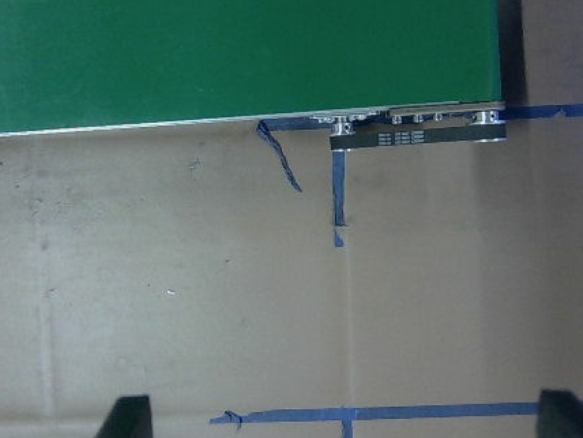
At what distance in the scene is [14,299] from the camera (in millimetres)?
533

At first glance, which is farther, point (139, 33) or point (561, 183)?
point (561, 183)

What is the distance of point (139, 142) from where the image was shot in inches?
20.32

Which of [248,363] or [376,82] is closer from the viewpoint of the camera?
[376,82]

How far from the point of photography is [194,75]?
43.6 cm

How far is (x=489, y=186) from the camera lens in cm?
50.9

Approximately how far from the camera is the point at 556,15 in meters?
0.493

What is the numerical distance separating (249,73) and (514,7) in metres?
0.224

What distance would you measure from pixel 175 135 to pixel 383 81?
7.14 inches

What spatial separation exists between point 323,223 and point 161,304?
5.90 inches

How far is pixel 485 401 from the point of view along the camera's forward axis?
52.7 centimetres

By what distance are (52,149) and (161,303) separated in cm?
15.5

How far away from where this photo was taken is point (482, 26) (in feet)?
1.395

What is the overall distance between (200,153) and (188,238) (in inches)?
2.76

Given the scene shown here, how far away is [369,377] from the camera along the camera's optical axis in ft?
1.734

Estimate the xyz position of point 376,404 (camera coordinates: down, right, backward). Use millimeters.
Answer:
(152, 70, -531)

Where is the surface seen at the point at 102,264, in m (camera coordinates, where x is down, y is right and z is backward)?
(0.037, -0.156, -0.528)

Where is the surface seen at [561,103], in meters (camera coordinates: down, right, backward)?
(-0.092, 0.216, -0.500)

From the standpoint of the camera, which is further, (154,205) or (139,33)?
(154,205)

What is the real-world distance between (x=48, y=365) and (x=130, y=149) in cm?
19.3

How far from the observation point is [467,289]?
0.518 m
